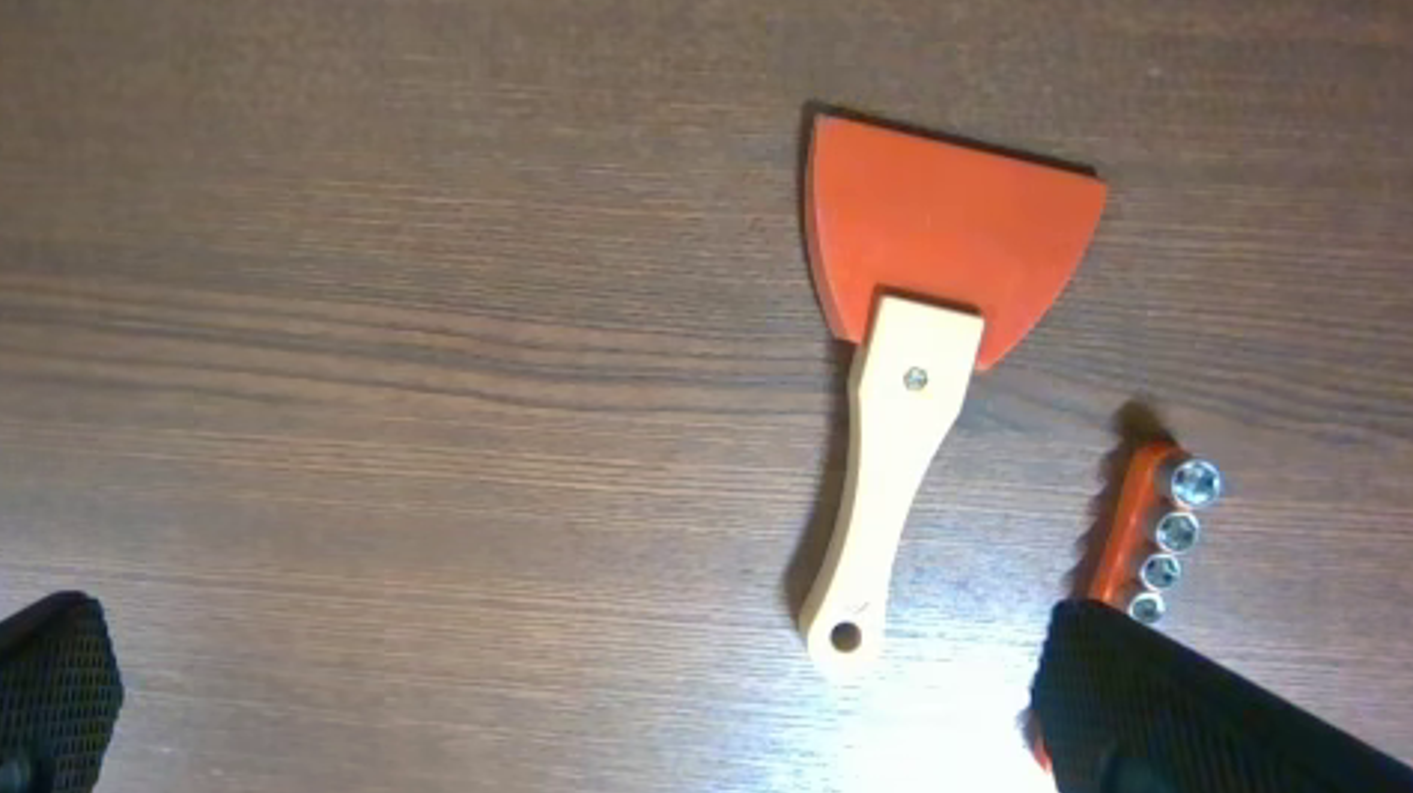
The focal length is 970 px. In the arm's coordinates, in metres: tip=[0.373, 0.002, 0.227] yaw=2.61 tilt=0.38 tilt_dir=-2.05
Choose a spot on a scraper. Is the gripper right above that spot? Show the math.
Scraper: pixel (904, 395)
Going straight down, the gripper lands at: (586, 356)
Error right in the picture ≈ 0.103 m
Error up in the picture ≈ -0.010 m
Picture right, in the arm's axes = (cos(yaw), sin(yaw)) = (cos(2.61), sin(2.61)) = (-0.862, 0.507)
Picture up, in the arm's axes = (-sin(yaw), cos(yaw)) = (-0.507, -0.862)
Move = error right × picture right + error up × picture up = 0.103 × (-0.862, 0.507) + (-0.010) × (-0.507, -0.862) = (-0.084, 0.061) m
Goal = tip + move = (0.373, 0.002) + (-0.084, 0.061) = (0.289, 0.063) m
Distance to move = √((-0.084)² + 0.061²) = 0.104 m
Lined up (within 0.02 m)? 0.104 ≥ 0.02, so no
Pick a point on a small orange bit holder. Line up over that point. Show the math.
Small orange bit holder: pixel (1137, 523)
Going straight down, the gripper lands at: (586, 356)
Error right in the picture ≈ 0.182 m
Error up in the picture ≈ -0.053 m
Picture right, in the arm's axes = (cos(yaw), sin(yaw)) = (cos(2.61), sin(2.61)) = (-0.862, 0.507)
Picture up, in the arm's axes = (-sin(yaw), cos(yaw)) = (-0.507, -0.862)
Move = error right × picture right + error up × picture up = 0.182 × (-0.862, 0.507) + (-0.053) × (-0.507, -0.862) = (-0.130, 0.138) m
Goal = tip + move = (0.373, 0.002) + (-0.130, 0.138) = (0.243, 0.140) m
Distance to move = √((-0.130)² + 0.138²) = 0.190 m
Lined up to begin with (within 0.02 m)? 0.190 ≥ 0.02, so no
